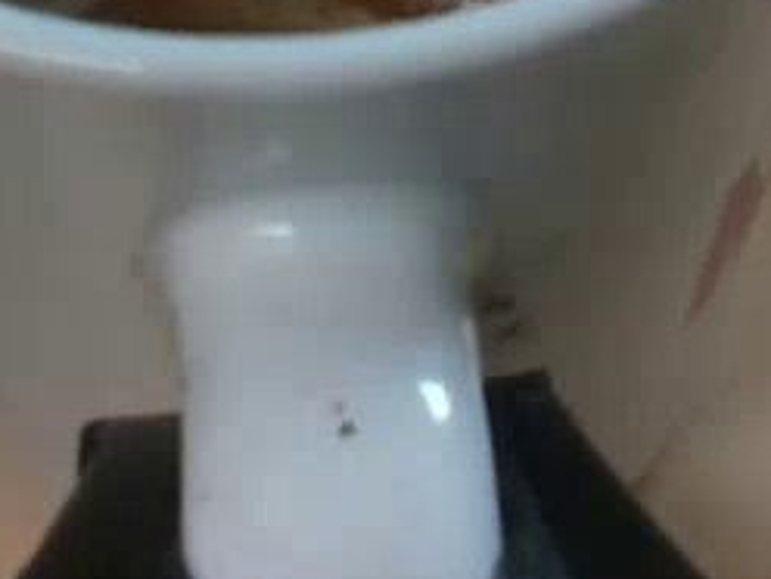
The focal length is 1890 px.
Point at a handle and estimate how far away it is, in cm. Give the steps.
Position in the image: (337, 452)
Opposite edges: (185, 520), (492, 497)
Size in the image = √((492 - 185)² + (520 - 497)²) = 308 px
True size ≈ 1.5 cm
Distance = focal length × true size / size in the image = 1890 × 1.5 / 308 = 9.2 cm
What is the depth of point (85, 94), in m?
0.10
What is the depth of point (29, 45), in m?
0.10
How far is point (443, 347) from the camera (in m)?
0.10
